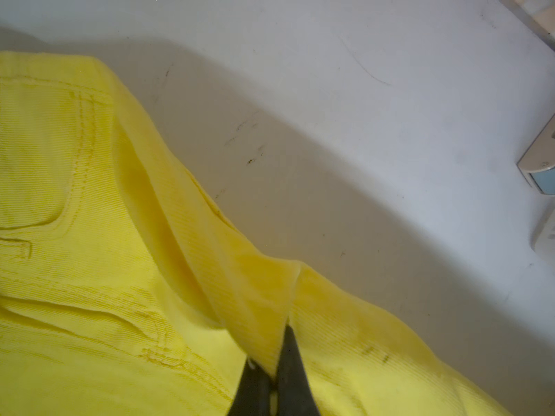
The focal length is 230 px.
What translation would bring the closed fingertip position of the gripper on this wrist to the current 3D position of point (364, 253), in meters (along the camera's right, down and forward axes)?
(0.090, -0.007, 0.142)

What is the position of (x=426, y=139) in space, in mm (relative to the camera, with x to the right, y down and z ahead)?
(155, -67, 244)

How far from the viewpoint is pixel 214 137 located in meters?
0.199

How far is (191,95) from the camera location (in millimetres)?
192

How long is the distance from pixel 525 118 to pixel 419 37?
160 millimetres

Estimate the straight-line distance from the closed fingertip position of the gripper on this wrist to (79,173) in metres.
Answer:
0.148

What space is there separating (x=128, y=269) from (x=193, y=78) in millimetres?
148

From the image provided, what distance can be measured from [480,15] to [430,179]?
0.172 meters

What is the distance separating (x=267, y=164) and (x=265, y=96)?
0.055 metres

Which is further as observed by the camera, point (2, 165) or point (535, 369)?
point (535, 369)

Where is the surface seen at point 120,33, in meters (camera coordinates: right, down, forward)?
(-0.122, -0.128, 0.178)

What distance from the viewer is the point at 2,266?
146 millimetres

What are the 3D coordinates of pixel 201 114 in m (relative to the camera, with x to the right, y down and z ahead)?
(-0.065, -0.074, 0.195)

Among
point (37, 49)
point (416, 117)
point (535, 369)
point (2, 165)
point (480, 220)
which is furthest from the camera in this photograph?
point (535, 369)

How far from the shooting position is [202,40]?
7.52 inches

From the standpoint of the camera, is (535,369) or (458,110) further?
(535,369)

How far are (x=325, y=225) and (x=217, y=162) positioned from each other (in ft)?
0.374

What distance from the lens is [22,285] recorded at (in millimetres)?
153

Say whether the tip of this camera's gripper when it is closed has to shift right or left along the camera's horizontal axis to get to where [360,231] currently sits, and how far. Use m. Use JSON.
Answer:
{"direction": "right", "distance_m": 0.084}

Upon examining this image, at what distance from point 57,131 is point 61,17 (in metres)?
0.097

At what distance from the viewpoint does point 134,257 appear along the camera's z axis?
0.154 m

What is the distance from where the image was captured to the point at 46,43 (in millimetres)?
166

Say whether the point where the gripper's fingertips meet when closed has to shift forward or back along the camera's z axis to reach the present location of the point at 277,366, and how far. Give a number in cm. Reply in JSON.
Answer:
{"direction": "back", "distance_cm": 2.2}

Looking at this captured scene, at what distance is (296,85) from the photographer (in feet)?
0.691

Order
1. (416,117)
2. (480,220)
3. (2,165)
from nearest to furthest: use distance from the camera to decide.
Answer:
(2,165) < (416,117) < (480,220)

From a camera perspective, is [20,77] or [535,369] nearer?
[20,77]

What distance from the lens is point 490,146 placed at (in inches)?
10.33
